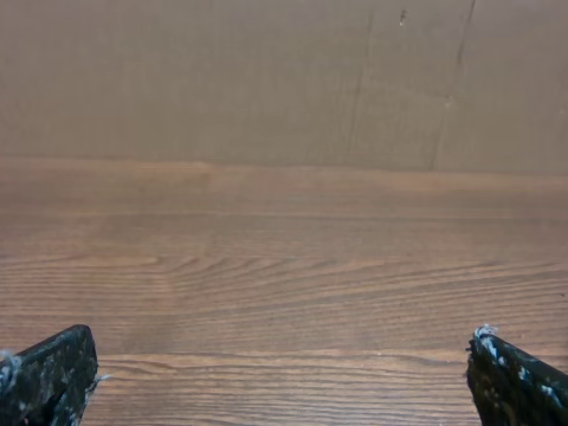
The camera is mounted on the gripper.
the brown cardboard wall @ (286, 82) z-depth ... 0.57 meters
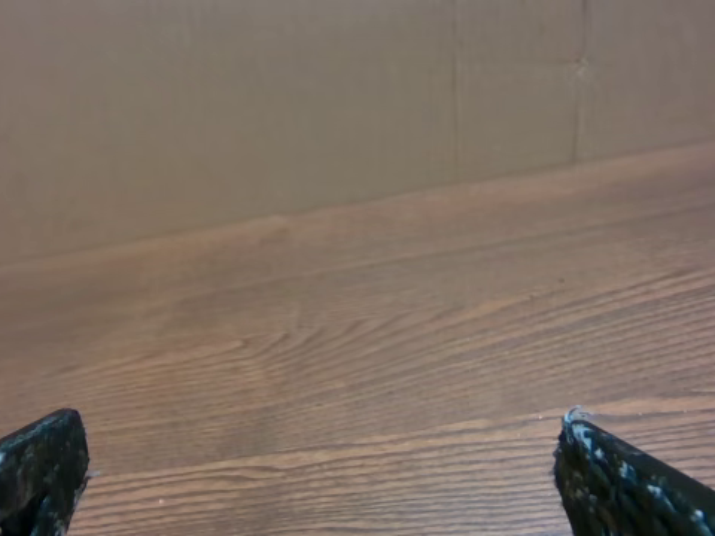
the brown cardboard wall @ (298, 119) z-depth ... 0.57 meters
